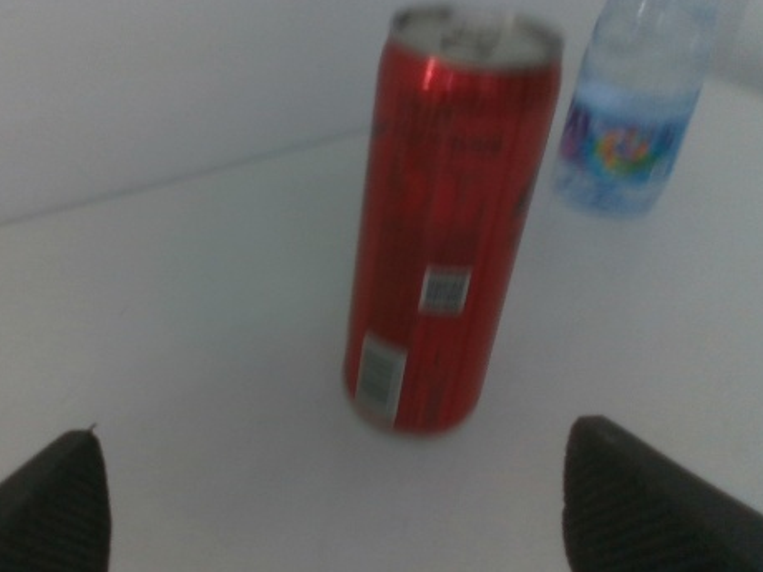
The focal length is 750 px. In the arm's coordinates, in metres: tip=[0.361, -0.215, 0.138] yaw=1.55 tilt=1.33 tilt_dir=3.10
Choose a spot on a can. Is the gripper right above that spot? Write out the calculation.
Can: at (450, 222)
Where the gripper would land: below the picture
Gap right in the picture ~ 0.044 m
Gap up in the picture ~ 0.128 m
Picture right, in the arm's axes = (cos(yaw), sin(yaw)) = (cos(1.55), sin(1.55)) = (0.021, 1.000)
Picture up, in the arm's axes = (-sin(yaw), cos(yaw)) = (-1.000, 0.021)
Move = gap right * picture right + gap up * picture up = 0.044 * (0.021, 1.000) + 0.128 * (-1.000, 0.021) = (-0.127, 0.047) m
Target = tip + move = (0.361, -0.215) + (-0.127, 0.047) = (0.234, -0.168) m
Length of the move = sqrt((-0.127)**2 + 0.047**2) = 0.135 m
Lined up (within 0.02 m)? 0.135 >= 0.02, so no
